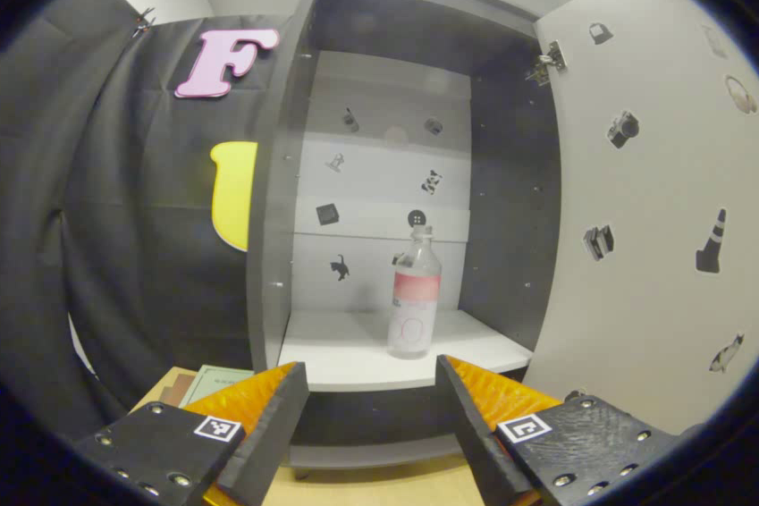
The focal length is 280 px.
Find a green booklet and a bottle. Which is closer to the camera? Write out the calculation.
Green booklet: pixel (215, 379), depth ≈ 49.1 cm
Bottle: pixel (414, 265), depth ≈ 36.0 cm
Compare the depths: 36.0 < 49.1
Answer: bottle
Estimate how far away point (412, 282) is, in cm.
35.5
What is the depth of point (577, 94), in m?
0.276
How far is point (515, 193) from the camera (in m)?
0.452
